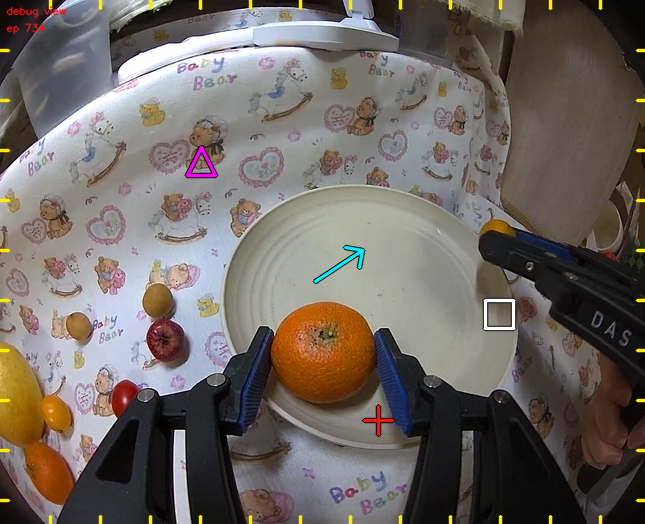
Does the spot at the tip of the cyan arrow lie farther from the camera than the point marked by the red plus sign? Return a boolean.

True

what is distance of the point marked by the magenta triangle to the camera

Close to 14.8 centimeters.

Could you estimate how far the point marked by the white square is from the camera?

Around 14.0 centimeters.

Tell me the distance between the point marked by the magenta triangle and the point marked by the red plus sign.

19.6 centimeters

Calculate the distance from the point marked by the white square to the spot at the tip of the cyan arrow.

11.5 centimeters

